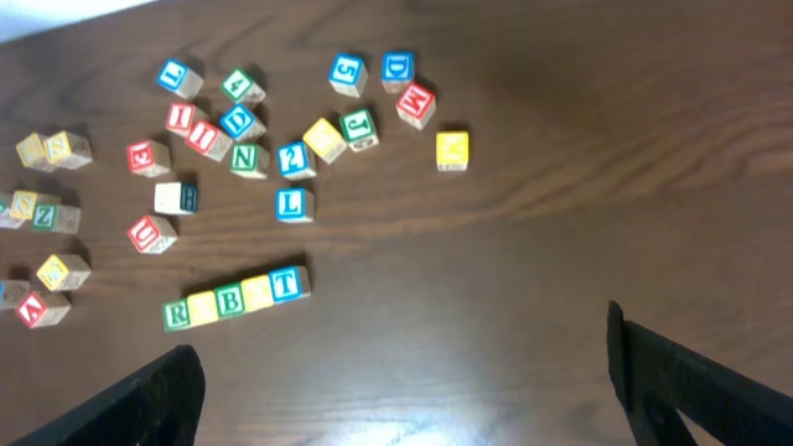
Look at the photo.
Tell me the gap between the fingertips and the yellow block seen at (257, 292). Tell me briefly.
Roughly 33.6 centimetres.
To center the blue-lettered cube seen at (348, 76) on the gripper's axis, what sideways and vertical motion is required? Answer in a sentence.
4.8 centimetres left and 3.5 centimetres up should do it.
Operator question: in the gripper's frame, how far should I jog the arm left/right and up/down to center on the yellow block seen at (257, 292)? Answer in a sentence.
To center the yellow block seen at (257, 292) on the tool axis, the gripper moves 13.7 centimetres left and 16.0 centimetres down.
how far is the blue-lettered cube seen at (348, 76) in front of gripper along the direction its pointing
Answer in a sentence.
It's 36.6 centimetres.
